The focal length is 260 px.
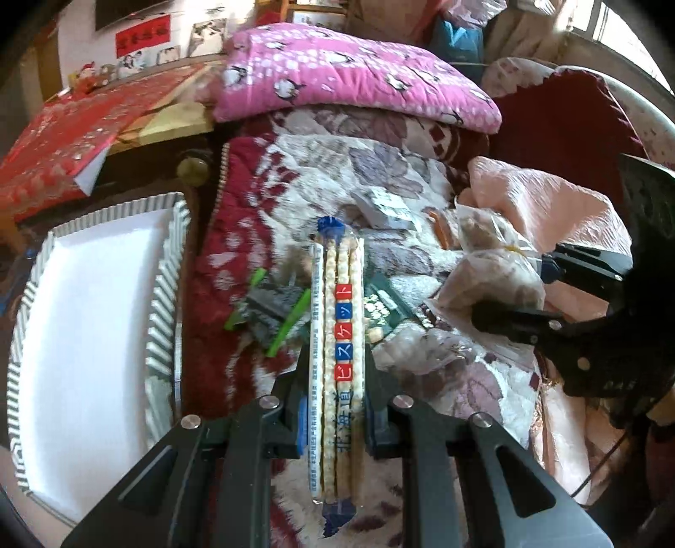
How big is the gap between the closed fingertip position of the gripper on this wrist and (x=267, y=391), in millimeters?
94

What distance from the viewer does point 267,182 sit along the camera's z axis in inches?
12.63

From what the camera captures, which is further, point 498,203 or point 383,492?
point 498,203

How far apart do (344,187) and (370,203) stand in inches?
2.65

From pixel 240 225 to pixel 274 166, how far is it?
0.120 meters

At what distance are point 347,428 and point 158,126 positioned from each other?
580mm

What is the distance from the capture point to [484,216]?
0.444 ft

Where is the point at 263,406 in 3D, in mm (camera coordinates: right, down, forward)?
(-24, 40, 76)

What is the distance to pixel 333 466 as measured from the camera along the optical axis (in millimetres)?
75

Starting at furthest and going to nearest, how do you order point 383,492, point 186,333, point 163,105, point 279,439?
point 163,105, point 186,333, point 383,492, point 279,439

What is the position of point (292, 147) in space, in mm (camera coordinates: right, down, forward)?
(-64, -202, 341)

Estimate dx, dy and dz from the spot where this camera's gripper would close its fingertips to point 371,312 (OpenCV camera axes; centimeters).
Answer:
(3.1, -1.0, 9.1)

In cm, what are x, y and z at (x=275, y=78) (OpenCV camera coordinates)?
(-9.8, -33.0, 31.0)

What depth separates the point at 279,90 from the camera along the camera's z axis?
32.1cm

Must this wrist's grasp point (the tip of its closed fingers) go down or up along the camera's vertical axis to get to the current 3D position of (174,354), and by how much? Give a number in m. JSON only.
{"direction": "down", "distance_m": 0.024}

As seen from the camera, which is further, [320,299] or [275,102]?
[275,102]

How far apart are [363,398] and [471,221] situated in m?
0.120

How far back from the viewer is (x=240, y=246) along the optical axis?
0.848 ft

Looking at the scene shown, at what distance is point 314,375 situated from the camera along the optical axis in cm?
8.5

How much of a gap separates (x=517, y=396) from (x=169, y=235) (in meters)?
0.389

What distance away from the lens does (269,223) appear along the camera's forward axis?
27.5 centimetres

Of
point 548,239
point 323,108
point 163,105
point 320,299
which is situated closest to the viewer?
point 320,299

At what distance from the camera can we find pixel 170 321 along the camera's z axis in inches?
7.24

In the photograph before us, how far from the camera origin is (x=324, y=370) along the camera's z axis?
0.087 m

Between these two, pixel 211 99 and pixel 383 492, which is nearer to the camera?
pixel 383 492

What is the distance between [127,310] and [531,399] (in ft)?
1.446

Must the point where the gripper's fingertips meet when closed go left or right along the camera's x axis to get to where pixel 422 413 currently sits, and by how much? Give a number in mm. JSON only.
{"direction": "right", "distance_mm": 27}
